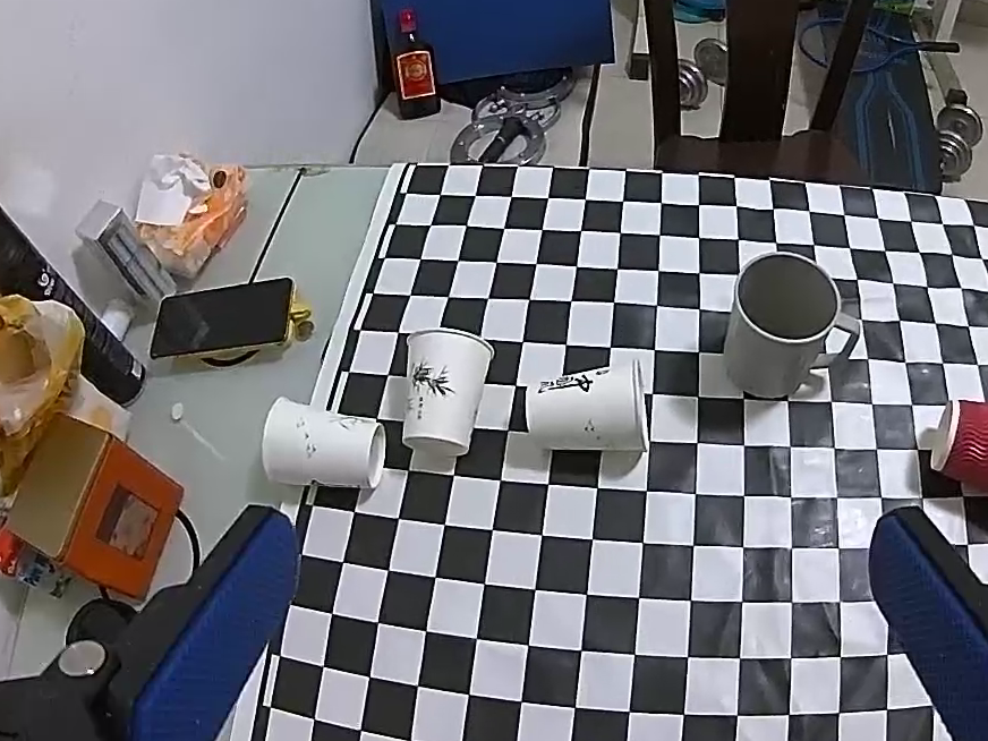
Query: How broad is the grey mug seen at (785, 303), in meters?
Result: 0.112 meters
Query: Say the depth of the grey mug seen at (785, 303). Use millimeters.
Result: 569 millimeters
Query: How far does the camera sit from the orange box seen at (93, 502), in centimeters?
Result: 43.3 centimeters
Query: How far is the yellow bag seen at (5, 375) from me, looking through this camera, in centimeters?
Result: 41.9 centimeters
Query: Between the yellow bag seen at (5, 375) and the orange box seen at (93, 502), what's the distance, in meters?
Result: 0.129 meters
